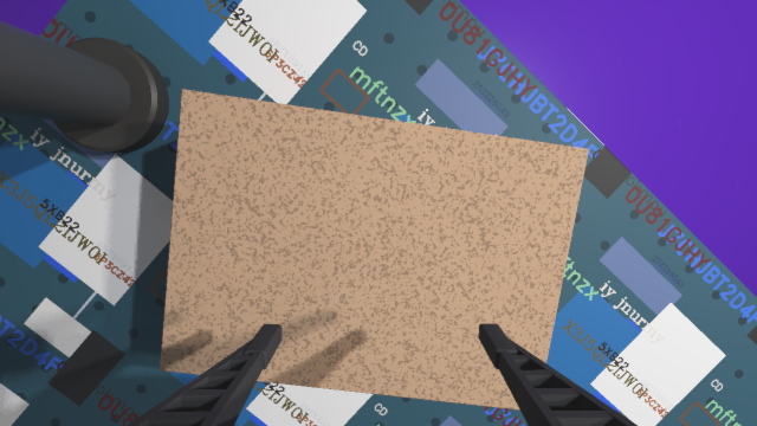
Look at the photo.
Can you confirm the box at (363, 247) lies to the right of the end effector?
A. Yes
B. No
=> B
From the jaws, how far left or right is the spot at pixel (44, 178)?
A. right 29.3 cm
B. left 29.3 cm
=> B
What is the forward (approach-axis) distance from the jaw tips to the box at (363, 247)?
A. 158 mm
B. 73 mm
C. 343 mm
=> B
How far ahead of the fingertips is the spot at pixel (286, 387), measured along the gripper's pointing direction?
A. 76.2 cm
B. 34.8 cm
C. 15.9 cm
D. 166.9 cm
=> C
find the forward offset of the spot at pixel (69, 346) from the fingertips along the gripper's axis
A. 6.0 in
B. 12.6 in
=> A
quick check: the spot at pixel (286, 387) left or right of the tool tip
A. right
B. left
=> B
